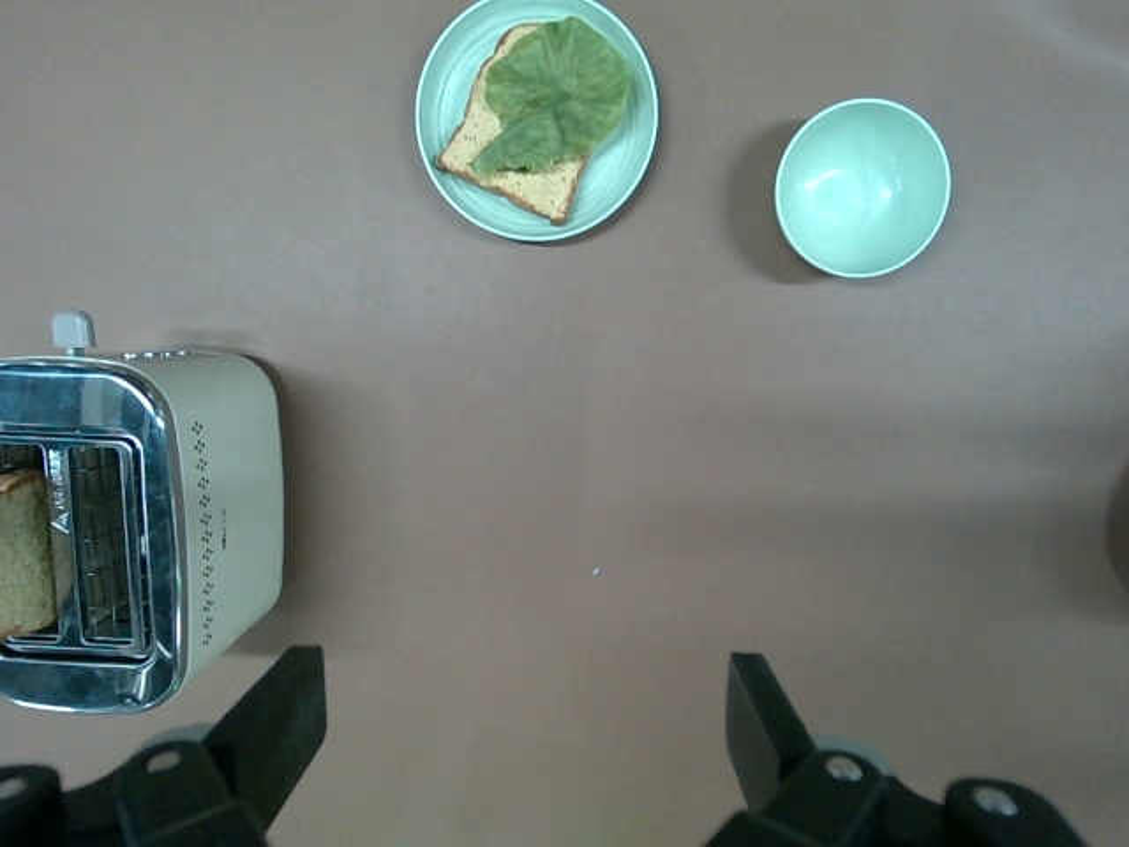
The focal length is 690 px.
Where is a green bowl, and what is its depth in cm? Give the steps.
Position in the image: (861, 186)
Opposite edges: (863, 99), (863, 277)
Size in the image = 277 - 99 = 178 px
Real size ≈ 13.6 cm
Distance = focal length · real size / size in the image = 690 · 13.6 / 178 = 52.7 cm
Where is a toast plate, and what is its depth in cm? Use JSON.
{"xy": [463, 179], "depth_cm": 56.6}
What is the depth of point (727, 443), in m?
0.611
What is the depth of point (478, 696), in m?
0.650
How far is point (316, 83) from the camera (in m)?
0.577
